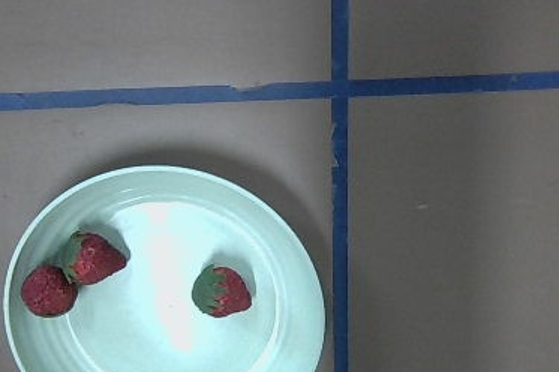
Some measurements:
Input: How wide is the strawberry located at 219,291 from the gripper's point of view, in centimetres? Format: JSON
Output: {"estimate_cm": 3.2}
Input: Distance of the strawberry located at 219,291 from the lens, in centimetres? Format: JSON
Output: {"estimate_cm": 41.5}
